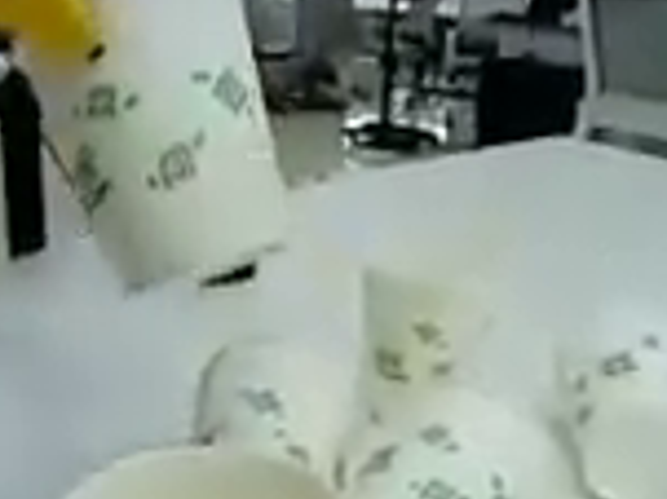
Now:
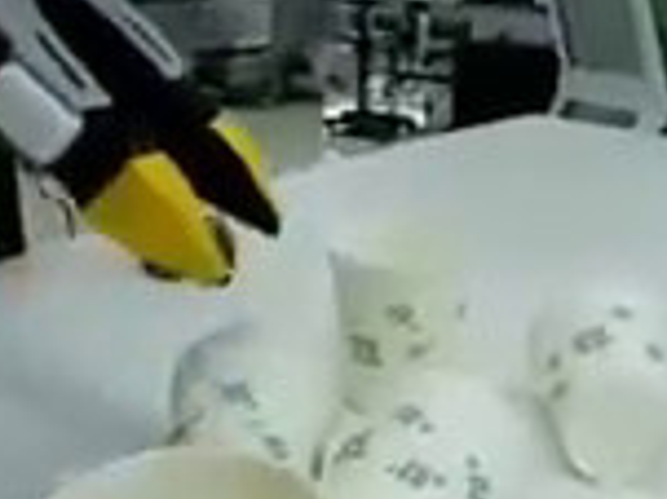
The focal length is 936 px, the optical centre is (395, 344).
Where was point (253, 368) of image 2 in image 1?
[280, 377]
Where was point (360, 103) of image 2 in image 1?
[382, 115]
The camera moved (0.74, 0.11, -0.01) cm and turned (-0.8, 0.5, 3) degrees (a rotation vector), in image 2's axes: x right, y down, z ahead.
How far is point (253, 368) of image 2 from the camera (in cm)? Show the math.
Match in image 1: (280, 377)
Lens distortion: small
With the camera's turn undone = (280, 377) rotated by (0.8, -0.5, -3) degrees = (273, 370)
Disparity in x = 273 - 253 = 20 px
Pixels from centre = 273 - 395 = -122 px
Depth = (focal length · move right - pixels from centre · move ahead) / disparity = (936 · 0.74 - (-122) · (-0.01)) / 20 = (692.64 - 1.22) / 20 = 691.42 / 20 = 34.6 cm
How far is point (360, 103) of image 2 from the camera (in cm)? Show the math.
Match in image 1: (382, 115)
Lens distortion: small
With the camera's turn undone = (382, 115) rotated by (0.8, -0.5, -3) degrees = (361, 102)
Disparity in x = 361 - 360 = 1 px, too small to triangulate
Depth by eye ≈ 491.4 cm
